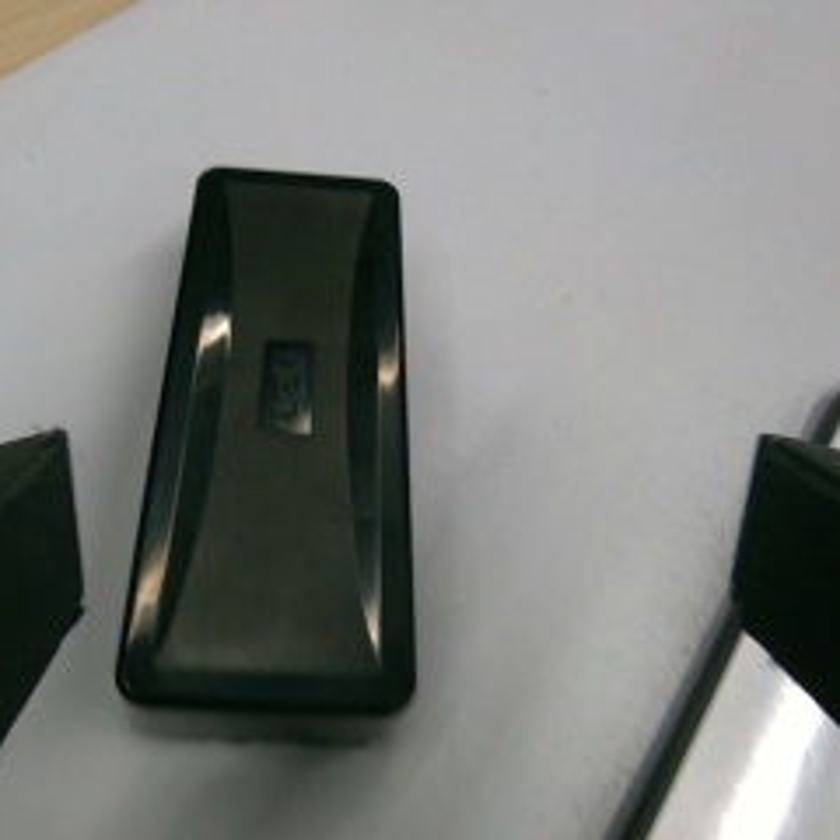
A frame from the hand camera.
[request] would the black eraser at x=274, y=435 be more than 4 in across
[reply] Nope.
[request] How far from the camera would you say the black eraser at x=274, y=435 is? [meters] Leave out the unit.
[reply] 0.146
